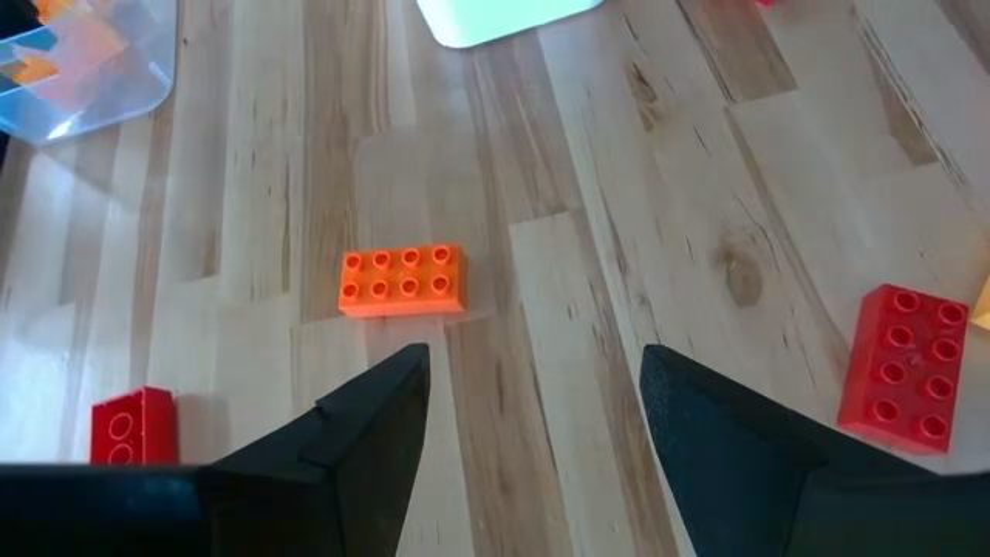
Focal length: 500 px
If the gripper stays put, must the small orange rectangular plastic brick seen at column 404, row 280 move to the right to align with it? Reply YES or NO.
YES
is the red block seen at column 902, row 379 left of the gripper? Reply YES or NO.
NO
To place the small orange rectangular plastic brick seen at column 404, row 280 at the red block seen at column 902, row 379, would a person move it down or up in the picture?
down
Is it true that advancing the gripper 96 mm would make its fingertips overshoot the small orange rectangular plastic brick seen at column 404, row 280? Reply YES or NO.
NO
